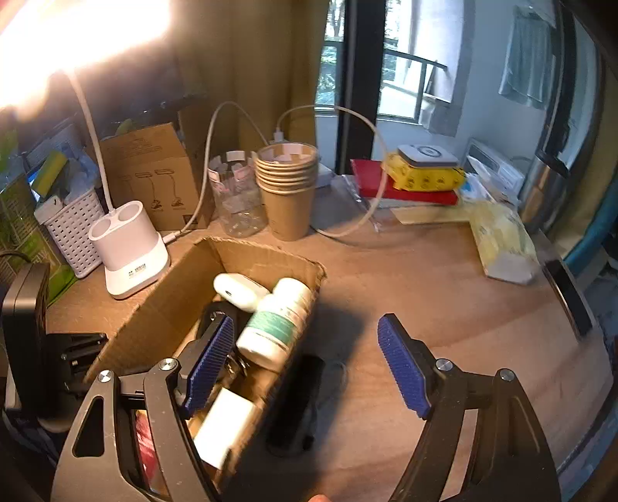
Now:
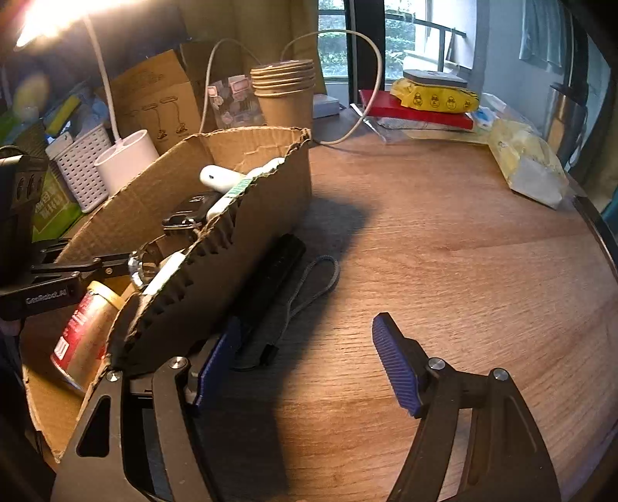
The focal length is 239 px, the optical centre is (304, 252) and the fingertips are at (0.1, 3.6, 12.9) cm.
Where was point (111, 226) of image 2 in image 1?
[135, 339]
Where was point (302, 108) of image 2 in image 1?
[305, 205]
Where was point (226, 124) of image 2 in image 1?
[227, 210]
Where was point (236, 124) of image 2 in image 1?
[237, 212]
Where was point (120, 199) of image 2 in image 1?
[140, 313]
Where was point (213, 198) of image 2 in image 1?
[234, 317]
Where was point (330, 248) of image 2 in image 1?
[335, 357]
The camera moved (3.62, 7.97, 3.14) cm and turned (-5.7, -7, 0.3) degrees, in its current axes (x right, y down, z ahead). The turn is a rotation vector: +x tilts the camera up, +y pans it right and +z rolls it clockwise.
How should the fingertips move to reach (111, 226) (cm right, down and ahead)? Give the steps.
Match in image 1: (135, 339)
Lens distortion: too large to triangulate
Depth by eye ≈ 14.9 cm
Right of the camera ≈ -16.1 cm
Down from the camera ≈ -2.2 cm
From the fingertips = (right, down, depth) - fingertips = (-16.1, -2.2, 14.9) - (0.1, 3.6, 12.9) = (-16.2, -5.8, 2.0) cm
Would closing now pinch that exact spot? no
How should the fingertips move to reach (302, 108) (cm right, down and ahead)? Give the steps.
Match in image 1: (305, 205)
Lens distortion: too large to triangulate
Depth by eye ≈ 23.7 cm
Right of the camera ≈ -0.3 cm
Down from the camera ≈ -16.5 cm
From the fingertips = (right, down, depth) - fingertips = (-0.3, -16.5, 23.7) - (0.1, 3.6, 12.9) = (-0.4, -20.1, 10.8) cm
Would closing now pinch that exact spot? no
